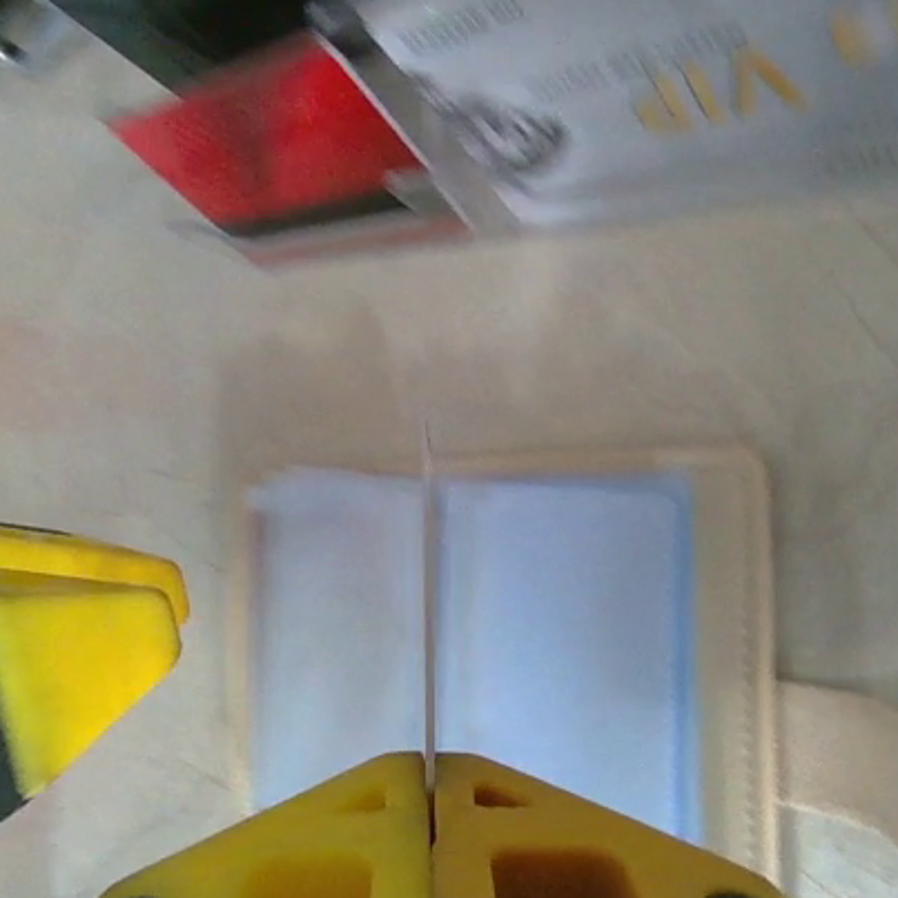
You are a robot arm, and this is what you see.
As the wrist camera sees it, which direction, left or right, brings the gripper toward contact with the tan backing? right
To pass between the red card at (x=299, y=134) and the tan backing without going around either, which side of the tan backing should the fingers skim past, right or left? left
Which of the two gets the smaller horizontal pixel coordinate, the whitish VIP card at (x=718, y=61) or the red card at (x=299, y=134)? the red card
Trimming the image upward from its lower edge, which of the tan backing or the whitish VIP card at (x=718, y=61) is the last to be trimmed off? the whitish VIP card
